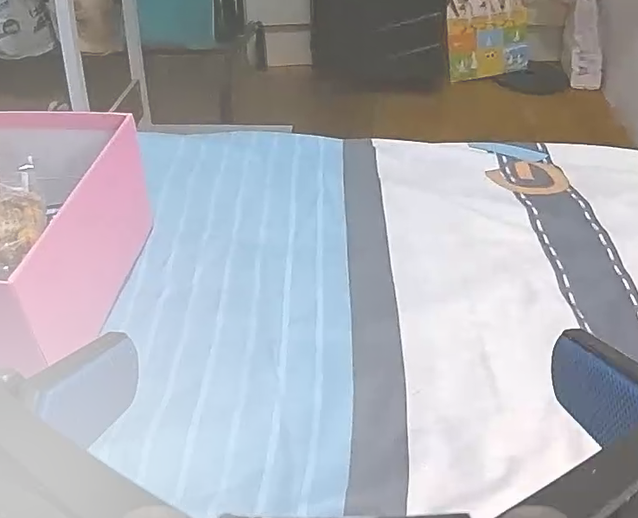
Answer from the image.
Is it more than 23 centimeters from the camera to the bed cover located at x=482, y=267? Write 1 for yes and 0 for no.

1

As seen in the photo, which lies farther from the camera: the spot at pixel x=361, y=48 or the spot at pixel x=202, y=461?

spot at pixel x=361, y=48

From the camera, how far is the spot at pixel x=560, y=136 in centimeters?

155

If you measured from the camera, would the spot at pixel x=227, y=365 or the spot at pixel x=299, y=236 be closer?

spot at pixel x=227, y=365

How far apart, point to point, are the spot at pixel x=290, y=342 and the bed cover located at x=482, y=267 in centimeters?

16

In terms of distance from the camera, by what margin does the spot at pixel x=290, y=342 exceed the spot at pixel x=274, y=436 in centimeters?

6

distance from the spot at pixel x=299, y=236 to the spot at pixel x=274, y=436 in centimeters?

20

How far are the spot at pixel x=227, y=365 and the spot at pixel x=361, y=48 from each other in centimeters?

136

